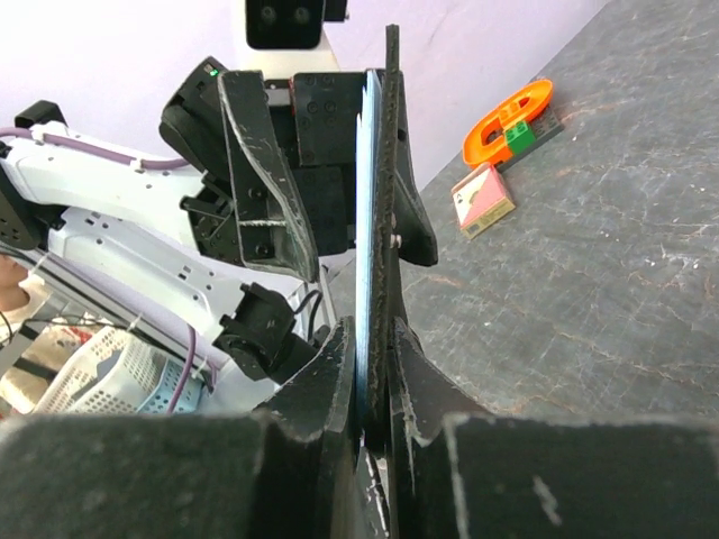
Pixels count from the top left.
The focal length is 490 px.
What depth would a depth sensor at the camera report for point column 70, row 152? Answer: Close to 428 mm.
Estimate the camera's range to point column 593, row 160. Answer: Looks like 496 mm.
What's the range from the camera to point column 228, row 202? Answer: Maybe 380 mm.
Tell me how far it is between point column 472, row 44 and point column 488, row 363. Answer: 578 mm
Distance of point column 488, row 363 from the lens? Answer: Roughly 422 mm.
